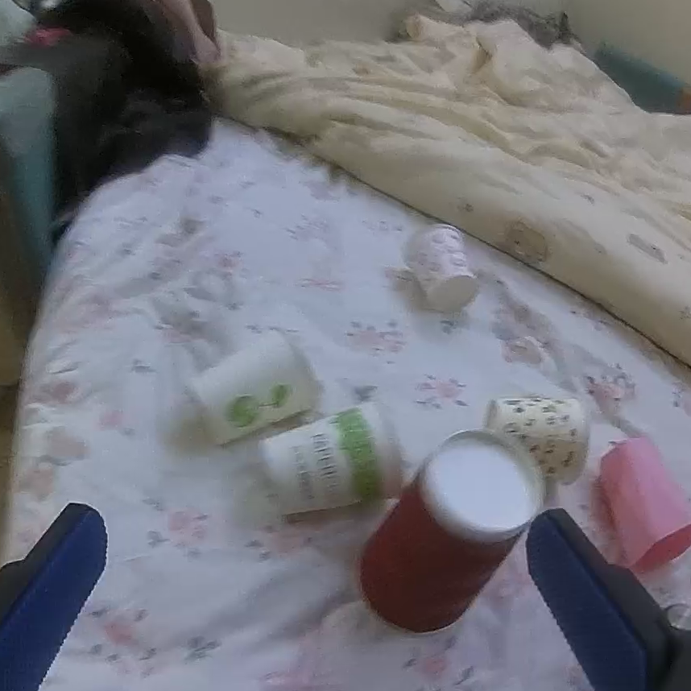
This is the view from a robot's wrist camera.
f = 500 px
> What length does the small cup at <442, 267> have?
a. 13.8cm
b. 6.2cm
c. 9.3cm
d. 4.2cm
c.
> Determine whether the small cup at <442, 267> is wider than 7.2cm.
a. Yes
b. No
b.
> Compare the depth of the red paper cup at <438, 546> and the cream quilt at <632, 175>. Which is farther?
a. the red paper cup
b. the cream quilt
b.
